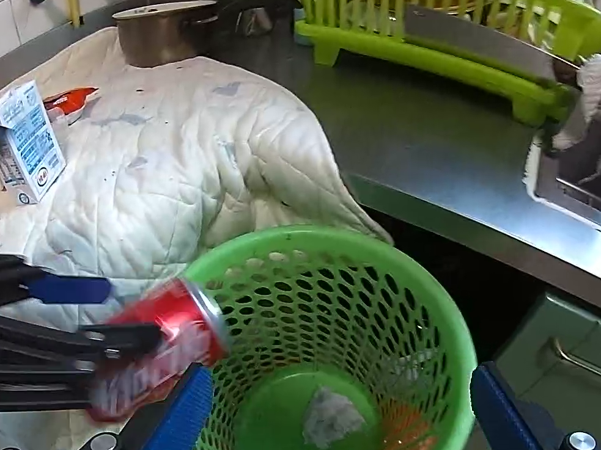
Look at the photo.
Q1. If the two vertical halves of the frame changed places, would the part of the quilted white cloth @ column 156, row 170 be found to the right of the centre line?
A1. yes

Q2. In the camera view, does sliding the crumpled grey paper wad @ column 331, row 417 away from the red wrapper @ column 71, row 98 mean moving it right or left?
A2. right

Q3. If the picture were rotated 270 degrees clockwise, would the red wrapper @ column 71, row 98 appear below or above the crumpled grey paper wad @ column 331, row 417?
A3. below

